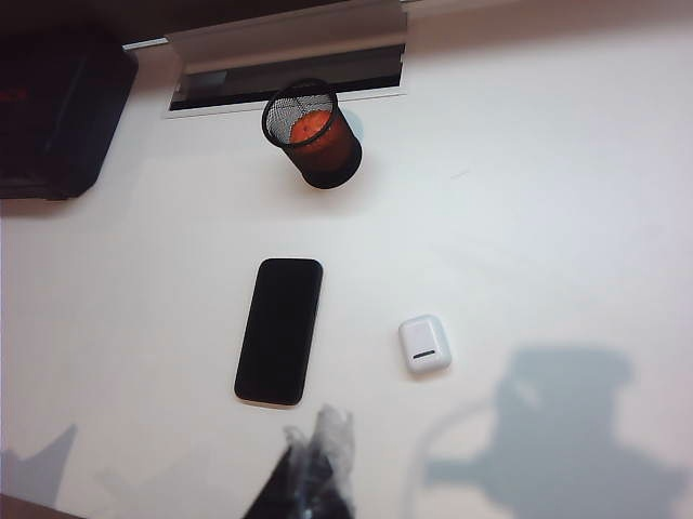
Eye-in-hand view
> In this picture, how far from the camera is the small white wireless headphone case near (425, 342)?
approximately 478 mm
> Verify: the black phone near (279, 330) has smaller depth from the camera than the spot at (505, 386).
no
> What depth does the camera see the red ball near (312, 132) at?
approximately 557 mm
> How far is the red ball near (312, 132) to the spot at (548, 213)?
approximately 269 mm
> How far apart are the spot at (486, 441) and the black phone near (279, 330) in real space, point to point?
approximately 243 mm
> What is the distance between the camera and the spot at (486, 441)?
approximately 447 mm
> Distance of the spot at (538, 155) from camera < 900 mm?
yes
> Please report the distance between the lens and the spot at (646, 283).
approximately 450 mm
